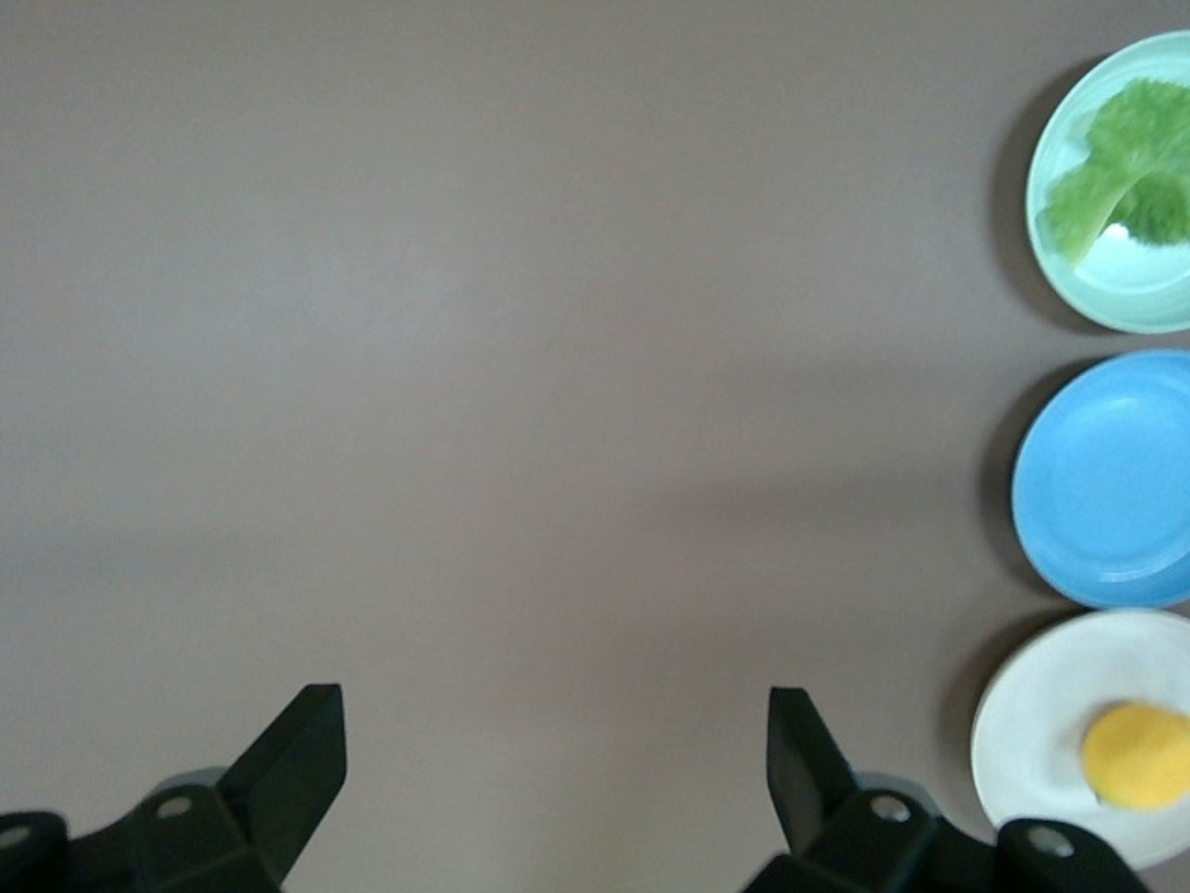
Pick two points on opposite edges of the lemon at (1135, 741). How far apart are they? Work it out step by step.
Physical size ≈ 7.9 cm
Endpoints: (1135, 702), (1135, 810)
Apparent size = 810 − 702 = 108 px
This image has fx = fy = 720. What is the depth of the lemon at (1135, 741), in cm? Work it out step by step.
Distance from the camera = focal length × physical size / apparent size = 720 × 7.9 / 108 = 52.7 cm
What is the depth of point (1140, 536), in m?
0.557
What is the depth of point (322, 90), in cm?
50.9
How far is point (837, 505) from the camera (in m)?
0.563
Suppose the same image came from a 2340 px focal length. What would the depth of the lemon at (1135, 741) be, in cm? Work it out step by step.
Distance from the camera = focal length × physical size / apparent size = 2340 × 7.9 / 108 = 171.2 cm
